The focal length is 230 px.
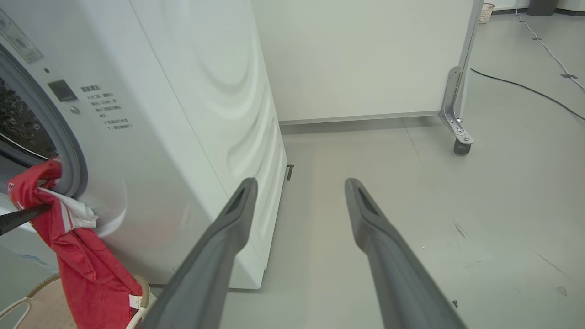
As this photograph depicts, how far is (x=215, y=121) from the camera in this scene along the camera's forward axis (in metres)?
0.340

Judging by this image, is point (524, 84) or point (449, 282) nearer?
point (449, 282)

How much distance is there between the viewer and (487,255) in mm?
496

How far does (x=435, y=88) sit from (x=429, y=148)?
0.695 ft

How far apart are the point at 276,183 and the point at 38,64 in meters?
0.528

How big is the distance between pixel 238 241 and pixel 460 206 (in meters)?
0.722

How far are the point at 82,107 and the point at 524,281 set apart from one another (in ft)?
2.636

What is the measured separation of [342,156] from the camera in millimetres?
856

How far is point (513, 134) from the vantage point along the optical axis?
0.788 meters

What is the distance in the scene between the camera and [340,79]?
2.610 ft

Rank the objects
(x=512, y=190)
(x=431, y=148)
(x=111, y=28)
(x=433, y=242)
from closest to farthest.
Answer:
(x=111, y=28) < (x=433, y=242) < (x=512, y=190) < (x=431, y=148)

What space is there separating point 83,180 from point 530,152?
1.176 m

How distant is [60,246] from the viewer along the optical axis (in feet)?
1.077

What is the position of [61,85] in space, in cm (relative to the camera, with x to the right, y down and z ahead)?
(-23.3, -9.8, 22.1)

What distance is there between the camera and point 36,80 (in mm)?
221

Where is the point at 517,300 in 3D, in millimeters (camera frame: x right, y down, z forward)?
(458, 240, 417)

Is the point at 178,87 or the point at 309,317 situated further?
the point at 309,317

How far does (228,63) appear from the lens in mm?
390

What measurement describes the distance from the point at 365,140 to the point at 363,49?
0.332 meters

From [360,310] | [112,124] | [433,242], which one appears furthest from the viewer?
[433,242]

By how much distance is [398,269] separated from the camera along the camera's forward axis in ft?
0.214

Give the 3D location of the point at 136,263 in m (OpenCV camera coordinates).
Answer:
(-0.312, 0.170, 0.455)

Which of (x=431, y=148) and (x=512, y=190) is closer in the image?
(x=512, y=190)
